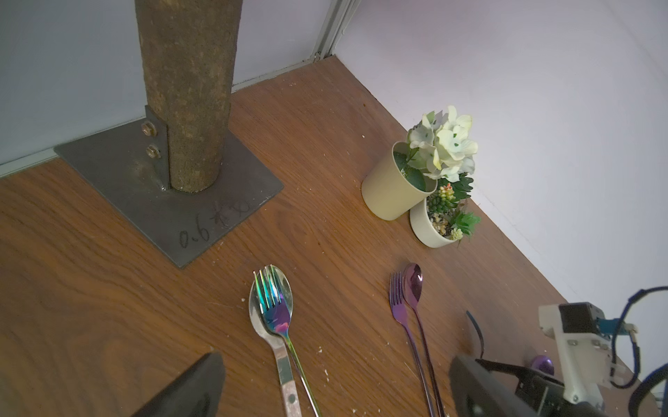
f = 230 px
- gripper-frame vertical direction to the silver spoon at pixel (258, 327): Down.
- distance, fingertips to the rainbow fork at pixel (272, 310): 14 cm.
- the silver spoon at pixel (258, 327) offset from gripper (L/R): Left 7 cm.
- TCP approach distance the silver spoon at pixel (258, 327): 9 cm.
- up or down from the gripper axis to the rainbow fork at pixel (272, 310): Down.
